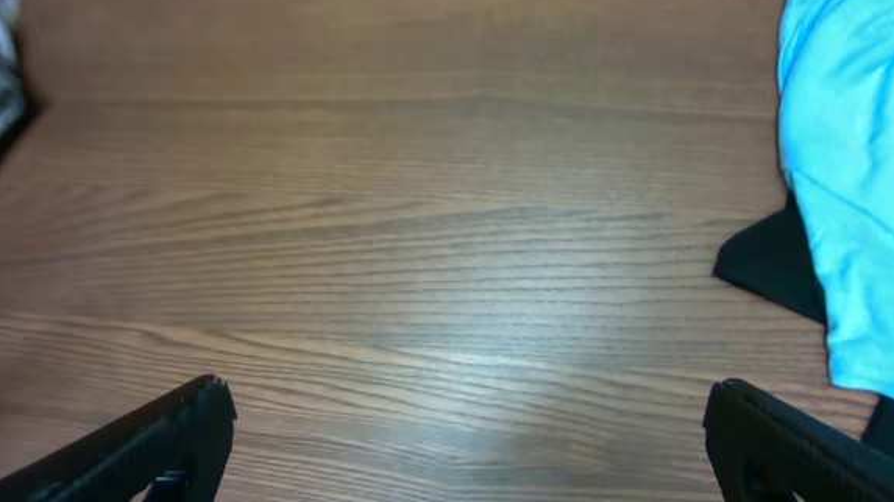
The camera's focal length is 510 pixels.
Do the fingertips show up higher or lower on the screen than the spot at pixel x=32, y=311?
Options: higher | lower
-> lower
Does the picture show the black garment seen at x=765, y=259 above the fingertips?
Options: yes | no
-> yes
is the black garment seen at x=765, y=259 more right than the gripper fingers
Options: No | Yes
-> Yes
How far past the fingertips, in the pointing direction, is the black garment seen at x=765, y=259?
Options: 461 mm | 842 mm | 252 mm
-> 252 mm
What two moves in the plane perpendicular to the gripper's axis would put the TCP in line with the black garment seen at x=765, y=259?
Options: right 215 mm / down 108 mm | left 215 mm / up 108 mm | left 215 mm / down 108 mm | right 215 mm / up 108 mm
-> right 215 mm / down 108 mm
